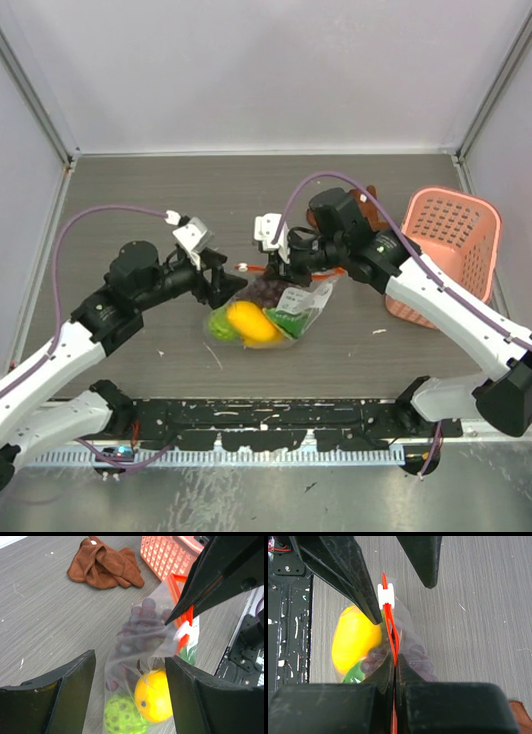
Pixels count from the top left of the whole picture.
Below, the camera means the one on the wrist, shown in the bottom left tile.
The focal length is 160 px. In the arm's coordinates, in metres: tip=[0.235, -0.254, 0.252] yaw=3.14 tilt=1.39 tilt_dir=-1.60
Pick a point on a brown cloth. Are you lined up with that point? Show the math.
Brown cloth: pixel (102, 565)
Where the gripper would land, going straight down: (114, 695)
Offset right in the image ≈ -0.055 m
Offset up in the image ≈ 0.335 m
Image right, in the arm's axes = (cos(yaw), sin(yaw)) = (cos(3.14), sin(3.14)) = (-1.000, 0.002)
Image up, in the arm's axes = (-sin(yaw), cos(yaw)) = (-0.002, -1.000)
Move = offset right * image right + offset up * image up = -0.055 * (-1.000, 0.002) + 0.335 * (-0.002, -1.000) = (0.054, -0.335) m
New position = tip + move = (0.235, -0.254) + (0.054, -0.335) = (0.289, -0.589) m
Distance to move = sqrt(0.054^2 + (-0.335)^2) = 0.339 m
Lined up (within 0.02 m)? 0.339 >= 0.02, so no
